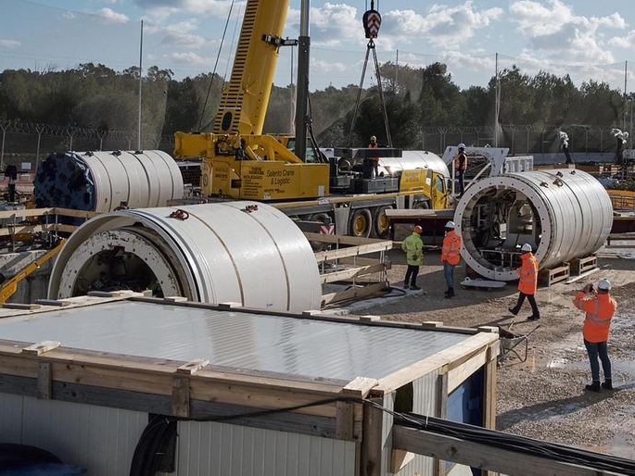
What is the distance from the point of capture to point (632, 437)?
1011 cm

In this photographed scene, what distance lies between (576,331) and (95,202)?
14.2 m

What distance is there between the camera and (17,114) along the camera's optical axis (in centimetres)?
5698

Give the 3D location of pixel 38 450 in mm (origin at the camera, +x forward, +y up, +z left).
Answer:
(5853, -1289, 1681)

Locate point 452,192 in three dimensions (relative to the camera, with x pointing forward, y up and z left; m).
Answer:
(30.45, 1.51, -4.44)

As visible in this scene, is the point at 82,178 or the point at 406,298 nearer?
the point at 406,298

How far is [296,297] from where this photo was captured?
1191cm

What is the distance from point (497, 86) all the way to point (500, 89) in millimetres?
8515

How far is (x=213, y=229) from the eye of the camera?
11.5m

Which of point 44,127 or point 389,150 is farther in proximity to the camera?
point 44,127

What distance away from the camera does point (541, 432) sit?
10317 mm

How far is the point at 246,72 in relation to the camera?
23664 millimetres

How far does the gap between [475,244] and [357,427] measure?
17.2m

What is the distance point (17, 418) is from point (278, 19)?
18364mm

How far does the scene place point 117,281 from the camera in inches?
490

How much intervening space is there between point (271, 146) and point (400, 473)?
19051mm

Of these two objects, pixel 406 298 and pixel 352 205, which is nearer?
pixel 406 298

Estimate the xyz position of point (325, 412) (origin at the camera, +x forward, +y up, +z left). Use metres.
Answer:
(5.13, -0.95, -0.05)

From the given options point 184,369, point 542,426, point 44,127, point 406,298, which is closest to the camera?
point 184,369

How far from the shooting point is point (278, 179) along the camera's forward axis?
23146 mm

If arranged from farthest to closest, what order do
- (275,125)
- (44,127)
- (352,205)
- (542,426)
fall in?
(275,125) → (44,127) → (352,205) → (542,426)

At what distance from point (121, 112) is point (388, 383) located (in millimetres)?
50372

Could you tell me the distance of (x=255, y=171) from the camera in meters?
23.1
